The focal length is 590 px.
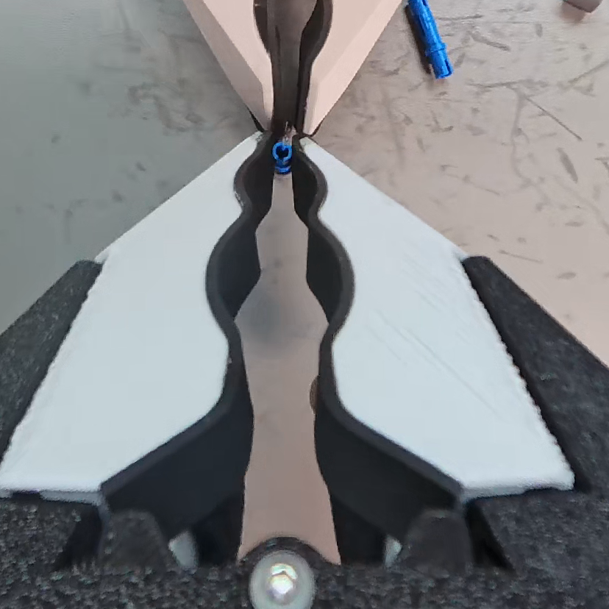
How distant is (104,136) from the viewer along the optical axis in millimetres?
156

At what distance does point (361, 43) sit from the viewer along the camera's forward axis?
0.130 meters

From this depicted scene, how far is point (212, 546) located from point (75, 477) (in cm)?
11.7

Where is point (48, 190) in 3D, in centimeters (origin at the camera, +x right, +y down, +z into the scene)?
(-7.1, -3.3, 15.7)

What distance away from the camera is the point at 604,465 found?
0.071 metres

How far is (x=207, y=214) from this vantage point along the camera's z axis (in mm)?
105

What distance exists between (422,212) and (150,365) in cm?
10.8

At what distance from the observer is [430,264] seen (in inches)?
3.78

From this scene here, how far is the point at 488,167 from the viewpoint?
0.165 m

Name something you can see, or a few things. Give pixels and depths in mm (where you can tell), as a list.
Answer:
- blue pin (280, 156)
- loose pin (429, 35): 153 mm

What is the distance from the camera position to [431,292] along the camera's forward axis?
0.091 meters

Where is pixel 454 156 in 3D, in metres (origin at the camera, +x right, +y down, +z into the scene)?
(0.042, -0.044, 0.164)

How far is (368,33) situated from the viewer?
127mm
